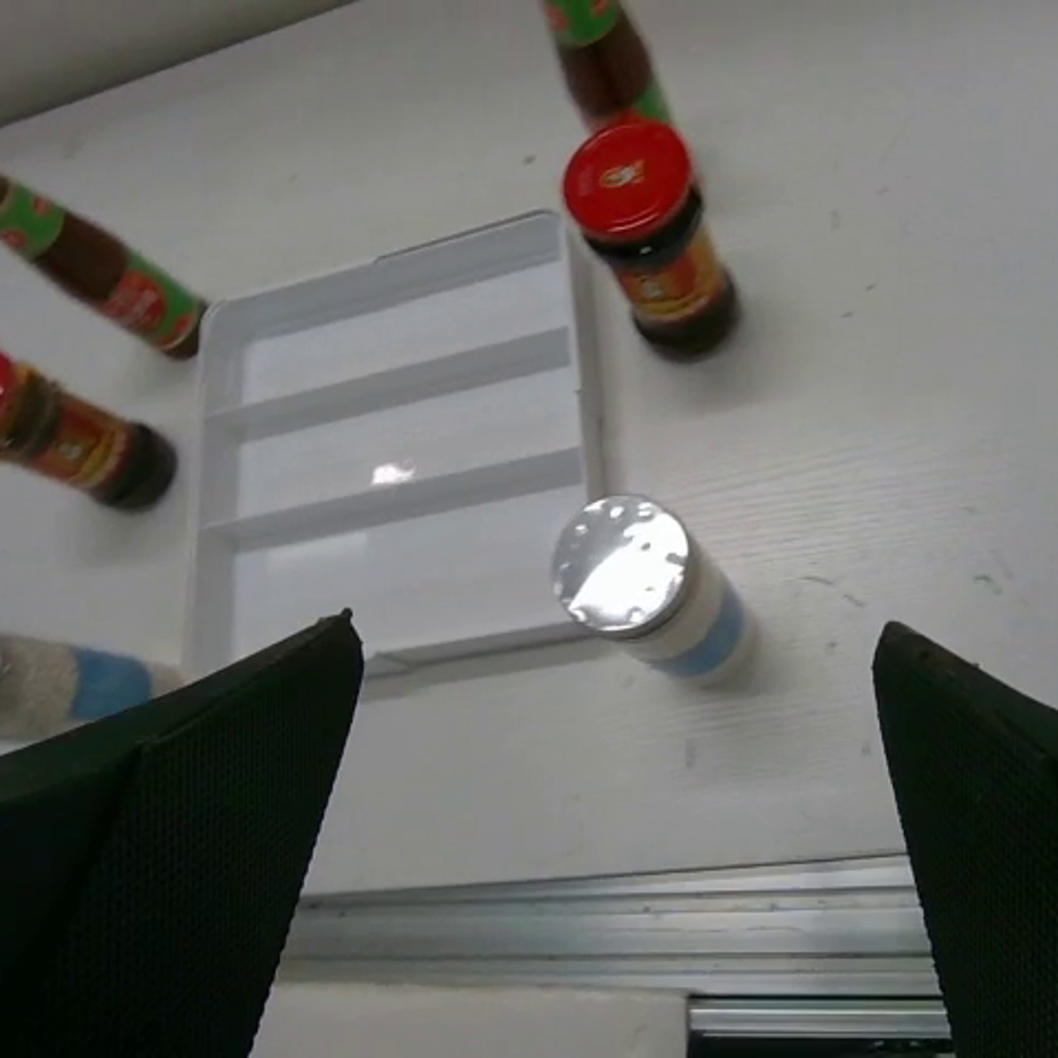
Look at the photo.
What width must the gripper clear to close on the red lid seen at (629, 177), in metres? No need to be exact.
About 0.06 m

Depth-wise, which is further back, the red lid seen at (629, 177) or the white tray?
The white tray

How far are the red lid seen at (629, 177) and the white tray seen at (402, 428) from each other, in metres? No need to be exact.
About 0.24 m

